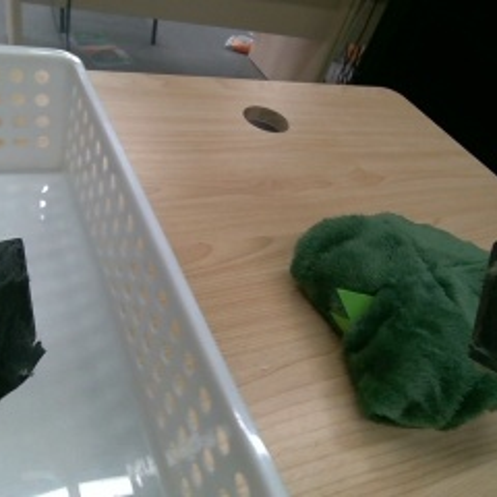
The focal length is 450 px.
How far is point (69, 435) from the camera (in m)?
0.202
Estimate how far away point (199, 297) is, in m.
0.279
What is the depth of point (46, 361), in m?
0.224
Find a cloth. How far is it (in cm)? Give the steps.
Pixel: (386, 268)
Endpoints: (375, 214), (435, 427)
Size in the image = sqrt((435 - 375)**2 + (427 - 214)**2) = 221 px
Actual size ~ 12.8 cm
Distance = focal length * actual size / size in the image = 450 * 12.8 / 221 = 26.1 cm
